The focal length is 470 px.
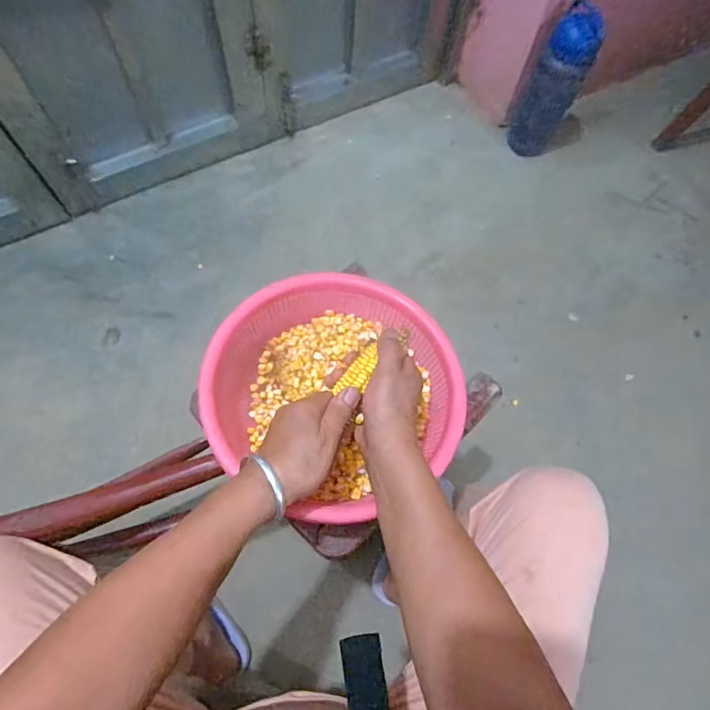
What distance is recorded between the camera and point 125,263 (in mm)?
1053

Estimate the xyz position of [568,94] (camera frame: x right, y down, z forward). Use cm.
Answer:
(48.0, -58.3, 107.9)

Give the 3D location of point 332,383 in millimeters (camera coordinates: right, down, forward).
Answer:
(-22, 28, 464)

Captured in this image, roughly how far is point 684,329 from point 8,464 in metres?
1.45

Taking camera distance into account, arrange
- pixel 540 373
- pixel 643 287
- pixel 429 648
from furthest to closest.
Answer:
pixel 643 287, pixel 540 373, pixel 429 648

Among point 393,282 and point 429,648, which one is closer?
point 429,648

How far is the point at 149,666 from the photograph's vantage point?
28.7 centimetres

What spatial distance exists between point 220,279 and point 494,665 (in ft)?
3.06

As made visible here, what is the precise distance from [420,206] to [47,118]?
81.2 cm

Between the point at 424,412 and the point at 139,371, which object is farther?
the point at 139,371

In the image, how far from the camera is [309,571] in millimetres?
837

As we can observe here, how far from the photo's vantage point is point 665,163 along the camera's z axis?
1188mm

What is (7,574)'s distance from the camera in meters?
0.45

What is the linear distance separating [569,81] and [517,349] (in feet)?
1.97

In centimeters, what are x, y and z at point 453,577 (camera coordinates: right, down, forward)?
(7.4, 16.7, 34.7)

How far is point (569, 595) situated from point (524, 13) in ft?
3.83

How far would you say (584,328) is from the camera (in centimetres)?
107.6

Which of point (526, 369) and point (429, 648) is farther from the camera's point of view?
point (526, 369)

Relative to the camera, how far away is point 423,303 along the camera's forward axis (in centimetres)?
108.4

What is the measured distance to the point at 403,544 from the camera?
37.0 centimetres

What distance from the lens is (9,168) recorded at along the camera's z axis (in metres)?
0.96

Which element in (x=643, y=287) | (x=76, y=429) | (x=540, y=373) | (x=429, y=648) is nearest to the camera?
(x=429, y=648)

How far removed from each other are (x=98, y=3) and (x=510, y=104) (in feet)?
2.96
